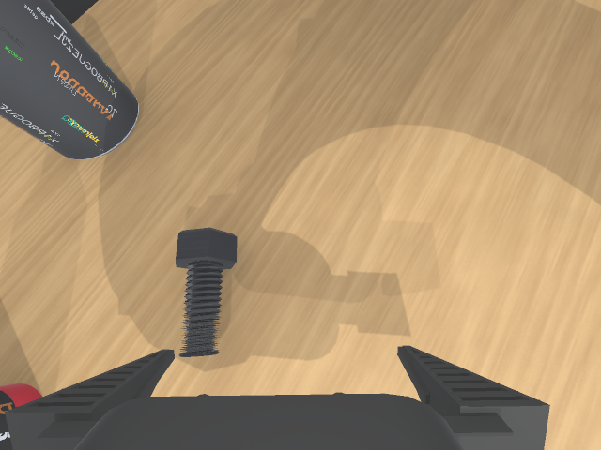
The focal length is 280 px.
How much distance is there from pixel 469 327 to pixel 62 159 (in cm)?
30.7

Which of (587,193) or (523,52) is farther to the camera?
(523,52)

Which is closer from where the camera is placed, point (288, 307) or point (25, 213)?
point (288, 307)

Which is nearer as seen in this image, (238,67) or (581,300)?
(581,300)

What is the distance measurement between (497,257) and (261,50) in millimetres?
233

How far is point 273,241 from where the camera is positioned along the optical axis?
173 mm

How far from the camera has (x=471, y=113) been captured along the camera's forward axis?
7.27 inches

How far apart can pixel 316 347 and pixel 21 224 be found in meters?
0.233

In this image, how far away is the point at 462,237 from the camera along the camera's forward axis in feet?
0.517

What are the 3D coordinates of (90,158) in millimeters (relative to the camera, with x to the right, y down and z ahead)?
(-162, -51, 214)

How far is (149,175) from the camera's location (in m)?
0.205

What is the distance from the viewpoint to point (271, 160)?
0.638 feet

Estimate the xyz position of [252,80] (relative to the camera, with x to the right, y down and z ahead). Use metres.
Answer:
(-0.039, -0.117, 0.225)

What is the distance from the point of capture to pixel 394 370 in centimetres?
13.9

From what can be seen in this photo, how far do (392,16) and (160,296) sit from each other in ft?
0.901

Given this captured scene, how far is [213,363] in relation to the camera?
0.153 metres

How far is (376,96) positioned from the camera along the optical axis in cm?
20.1
